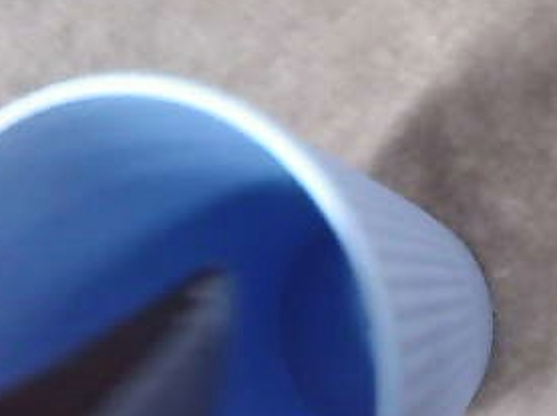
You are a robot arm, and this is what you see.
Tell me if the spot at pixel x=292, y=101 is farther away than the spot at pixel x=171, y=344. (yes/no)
yes

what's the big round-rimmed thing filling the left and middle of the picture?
a blue cup

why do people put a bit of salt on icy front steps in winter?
salt lowers the freezing point of water, so it helps melt the ice and makes the steps less slippery.

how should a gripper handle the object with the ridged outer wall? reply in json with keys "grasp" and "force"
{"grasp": "pinch the wall at the rim, one finger inside and one outside", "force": "gentle"}

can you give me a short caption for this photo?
looking down into a blue cup

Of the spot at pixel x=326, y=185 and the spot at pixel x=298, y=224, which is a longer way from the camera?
The more distant is the spot at pixel x=298, y=224.

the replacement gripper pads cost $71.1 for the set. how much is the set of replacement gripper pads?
the set costs $71.1.

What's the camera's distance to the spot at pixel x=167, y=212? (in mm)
The camera is 181 mm from the spot at pixel x=167, y=212.

